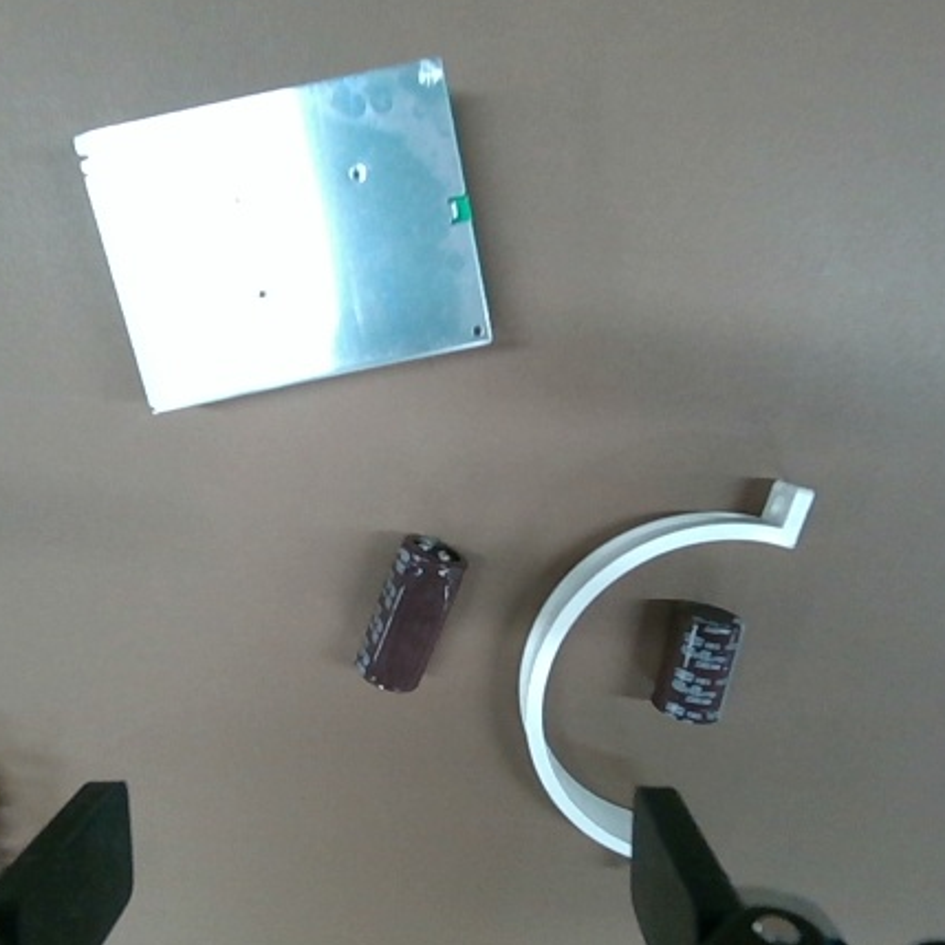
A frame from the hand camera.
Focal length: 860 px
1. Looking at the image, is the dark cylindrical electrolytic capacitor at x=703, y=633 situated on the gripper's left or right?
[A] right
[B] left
[A] right
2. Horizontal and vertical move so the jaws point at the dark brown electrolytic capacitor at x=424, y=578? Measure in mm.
Right: 6mm, up: 18mm
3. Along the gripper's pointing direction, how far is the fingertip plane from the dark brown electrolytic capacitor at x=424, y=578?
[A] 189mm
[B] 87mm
[A] 189mm
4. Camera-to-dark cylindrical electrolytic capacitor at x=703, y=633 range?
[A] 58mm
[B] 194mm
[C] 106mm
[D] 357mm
[D] 357mm
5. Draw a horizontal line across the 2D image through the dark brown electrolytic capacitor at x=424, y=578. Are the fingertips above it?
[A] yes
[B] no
[B] no
